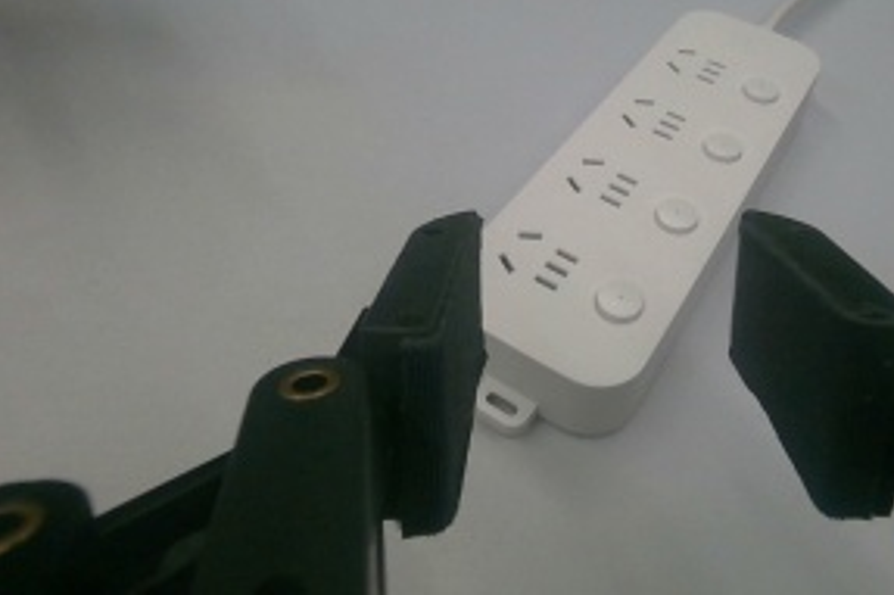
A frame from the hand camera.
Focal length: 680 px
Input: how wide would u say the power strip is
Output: 66 mm
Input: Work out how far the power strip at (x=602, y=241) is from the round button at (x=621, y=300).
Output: 25 mm
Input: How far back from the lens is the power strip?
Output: 221 mm
